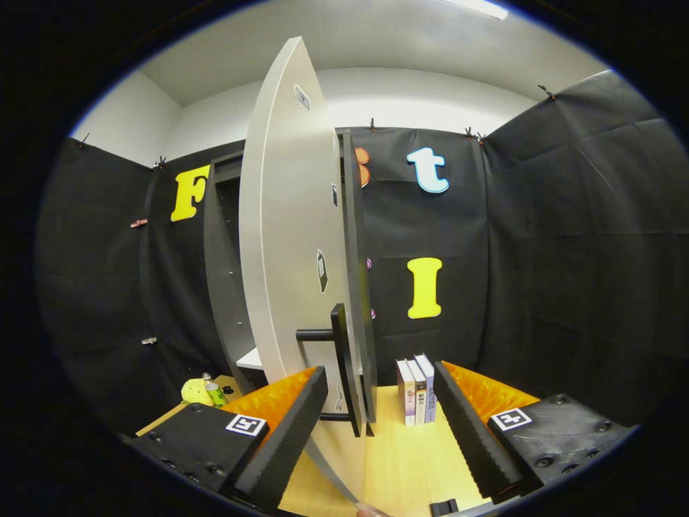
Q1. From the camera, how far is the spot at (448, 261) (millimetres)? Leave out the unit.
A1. 958

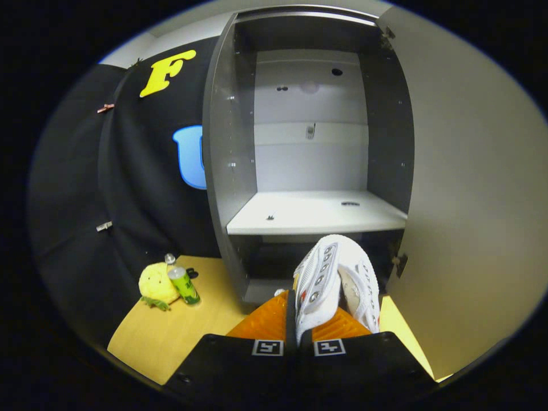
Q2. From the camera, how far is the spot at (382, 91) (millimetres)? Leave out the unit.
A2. 315

